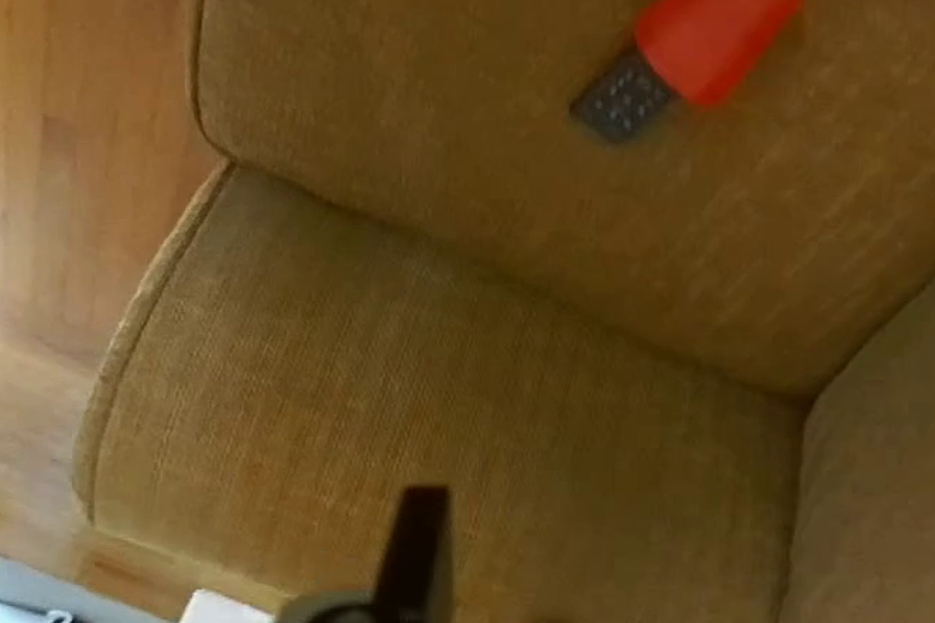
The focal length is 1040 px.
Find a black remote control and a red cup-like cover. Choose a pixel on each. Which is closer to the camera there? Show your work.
Black remote control: pixel (624, 95), depth ≈ 70.9 cm
Red cup-like cover: pixel (719, 20), depth ≈ 62.1 cm
Comparison: 62.1 < 70.9
Answer: red cup-like cover
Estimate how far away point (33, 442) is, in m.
2.338
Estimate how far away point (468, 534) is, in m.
0.827
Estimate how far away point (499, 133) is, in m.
0.773
